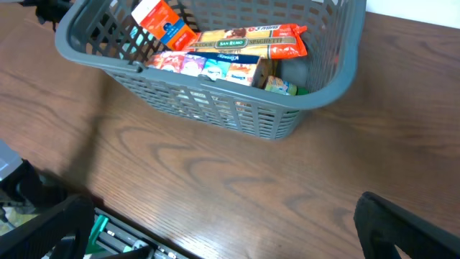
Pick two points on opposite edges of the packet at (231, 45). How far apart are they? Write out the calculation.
Real span ≈ 26.3 cm
Endpoints: (183, 49), (301, 40)
Span in pixels = √((301 − 183)² + (49 − 40)²) = 118 px
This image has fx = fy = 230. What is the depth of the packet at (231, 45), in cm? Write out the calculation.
Distance from the camera = focal length × real span ÷ span in pixels = 230 × 26.3 ÷ 118 = 51.3 cm
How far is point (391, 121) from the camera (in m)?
0.52
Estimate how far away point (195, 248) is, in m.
0.48
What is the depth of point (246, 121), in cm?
43.1
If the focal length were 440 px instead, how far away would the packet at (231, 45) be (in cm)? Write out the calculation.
Distance from the camera = focal length × real span ÷ span in pixels = 440 × 26.3 ÷ 118 = 98.1 cm
